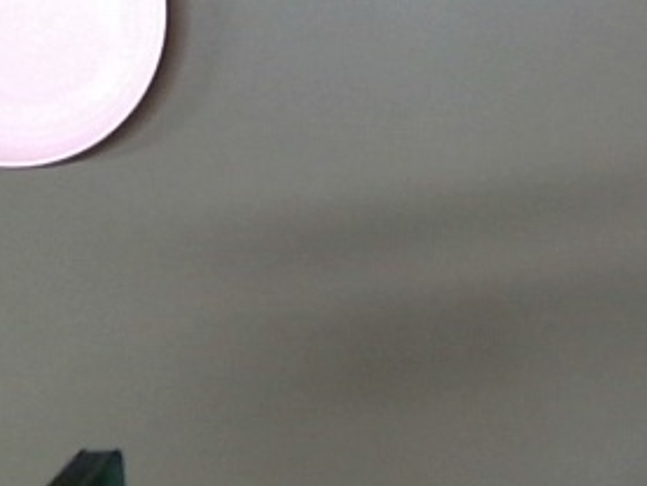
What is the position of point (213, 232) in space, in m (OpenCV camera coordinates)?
(-0.070, -0.008, 0.608)

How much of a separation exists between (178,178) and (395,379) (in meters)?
0.195

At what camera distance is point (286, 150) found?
0.587m

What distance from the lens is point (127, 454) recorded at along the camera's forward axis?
656 mm

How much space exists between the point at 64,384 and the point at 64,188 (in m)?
0.134

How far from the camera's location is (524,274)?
588mm

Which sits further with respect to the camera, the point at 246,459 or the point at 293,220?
the point at 246,459

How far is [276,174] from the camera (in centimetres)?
59.2

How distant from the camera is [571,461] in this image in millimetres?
618

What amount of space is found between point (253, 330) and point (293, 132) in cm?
13.6

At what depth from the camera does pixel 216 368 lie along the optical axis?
63.2 cm

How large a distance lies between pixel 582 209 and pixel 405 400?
6.89 inches

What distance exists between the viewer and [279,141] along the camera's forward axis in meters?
0.586

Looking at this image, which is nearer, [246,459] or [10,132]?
[10,132]

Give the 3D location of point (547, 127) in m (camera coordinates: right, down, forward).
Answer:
(0.143, -0.073, 0.561)

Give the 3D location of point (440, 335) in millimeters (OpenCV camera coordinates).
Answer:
(78, 60, 606)

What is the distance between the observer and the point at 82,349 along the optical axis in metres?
0.641

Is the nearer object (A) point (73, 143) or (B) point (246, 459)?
(A) point (73, 143)

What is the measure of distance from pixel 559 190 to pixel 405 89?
11.9 cm

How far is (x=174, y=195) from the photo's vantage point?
605mm

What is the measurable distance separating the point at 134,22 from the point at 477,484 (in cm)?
37.9
